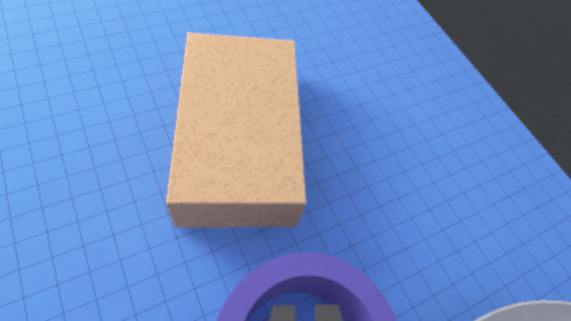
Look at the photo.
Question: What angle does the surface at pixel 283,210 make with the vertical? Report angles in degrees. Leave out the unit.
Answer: 1

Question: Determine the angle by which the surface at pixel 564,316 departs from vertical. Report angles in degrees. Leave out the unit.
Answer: 44

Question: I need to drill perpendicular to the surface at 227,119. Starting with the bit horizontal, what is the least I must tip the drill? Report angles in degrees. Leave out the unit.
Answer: 90

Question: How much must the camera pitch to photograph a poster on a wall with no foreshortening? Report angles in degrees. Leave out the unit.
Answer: 60

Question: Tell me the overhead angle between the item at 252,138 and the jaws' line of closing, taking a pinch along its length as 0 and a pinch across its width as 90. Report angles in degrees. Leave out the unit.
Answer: 87

